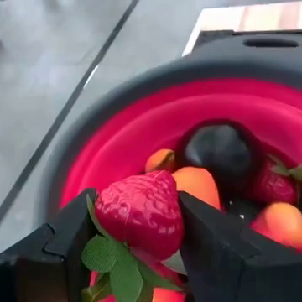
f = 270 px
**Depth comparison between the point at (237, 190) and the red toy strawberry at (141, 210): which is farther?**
the point at (237, 190)

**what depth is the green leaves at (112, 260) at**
about 8.3 centimeters

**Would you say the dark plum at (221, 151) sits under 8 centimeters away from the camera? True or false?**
false

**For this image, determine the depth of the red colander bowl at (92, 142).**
about 19.6 centimeters

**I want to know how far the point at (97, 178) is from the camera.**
about 19.8 centimeters

